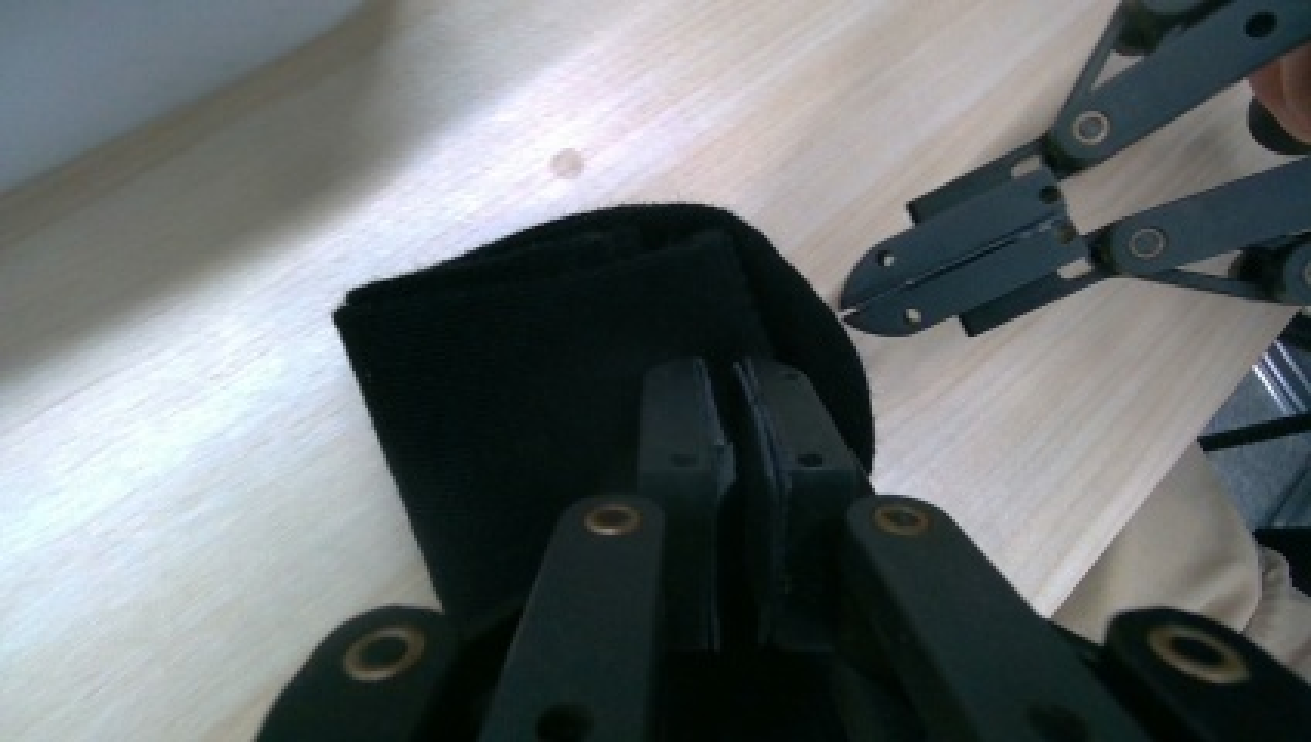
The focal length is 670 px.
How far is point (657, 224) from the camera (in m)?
0.10
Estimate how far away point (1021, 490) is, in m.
0.16
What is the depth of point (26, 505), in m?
0.11
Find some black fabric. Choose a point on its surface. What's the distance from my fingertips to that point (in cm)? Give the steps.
Where the fingertips would meet: at (713, 415), depth ~ 11.4 cm
Black fabric: at (508, 344), depth ~ 9.1 cm
Ahead = object depth - fingertip depth = 9.1 - 11.4 = -2.3 cm
Right of the fingertips ~ -2.9 cm
Down from the fingertips ~ -1.1 cm
Straight-line distance = sqrt(ahead**2 + right**2 + down**2) = sqrt((-2.3)**2 + (-2.9)**2 + (-1.1)**2) = 3.9 cm
